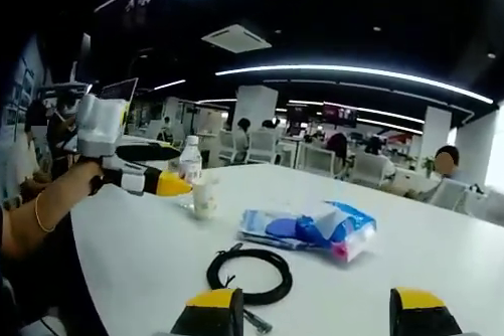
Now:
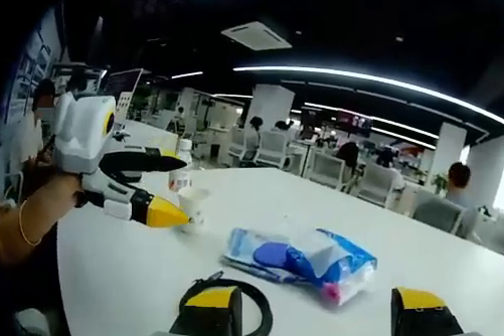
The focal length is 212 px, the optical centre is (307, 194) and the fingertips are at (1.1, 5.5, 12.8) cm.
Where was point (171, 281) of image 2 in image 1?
[194, 256]
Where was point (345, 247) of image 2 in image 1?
[347, 211]
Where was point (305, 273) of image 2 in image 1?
[314, 238]
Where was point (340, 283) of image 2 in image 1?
[346, 240]
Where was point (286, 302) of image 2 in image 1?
[301, 264]
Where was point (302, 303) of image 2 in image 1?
[315, 263]
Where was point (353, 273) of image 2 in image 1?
[356, 230]
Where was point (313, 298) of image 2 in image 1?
[324, 259]
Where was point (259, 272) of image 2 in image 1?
[273, 242]
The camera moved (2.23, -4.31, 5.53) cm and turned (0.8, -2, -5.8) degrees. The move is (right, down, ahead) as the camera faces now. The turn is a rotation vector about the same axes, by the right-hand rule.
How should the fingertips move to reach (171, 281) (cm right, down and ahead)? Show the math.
Same point in image 1: (194, 256)
Lens distortion: too large to triangulate
Estimated depth ≈ 25.4 cm
Right of the camera ≈ -20.6 cm
Down from the camera ≈ 13.1 cm
From the fingertips = (right, down, depth) − fingertips = (-20.6, 13.1, 25.4) − (1.1, 5.5, 12.8) = (-21.7, 7.6, 12.6) cm
Would the fingertips close on that exact spot? no
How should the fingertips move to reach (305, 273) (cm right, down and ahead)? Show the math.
Same point in image 1: (314, 238)
Lens distortion: too large to triangulate
Estimated depth ≈ 34.4 cm
Right of the camera ≈ -0.3 cm
Down from the camera ≈ 13.3 cm
From the fingertips = (right, down, depth) − fingertips = (-0.3, 13.3, 34.4) − (1.1, 5.5, 12.8) = (-1.4, 7.8, 21.6) cm
Would the fingertips close on that exact spot? no
